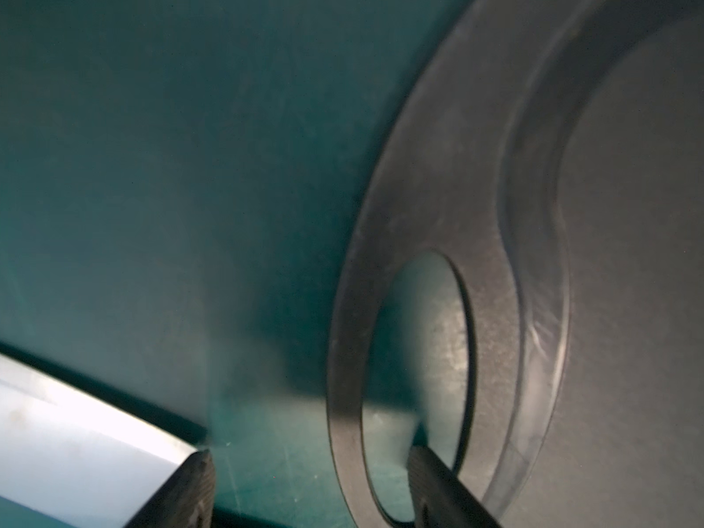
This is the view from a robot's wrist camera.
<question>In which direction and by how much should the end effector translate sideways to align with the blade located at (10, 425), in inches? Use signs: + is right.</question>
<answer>-4</answer>
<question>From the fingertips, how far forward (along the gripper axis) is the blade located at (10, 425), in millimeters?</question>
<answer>12</answer>
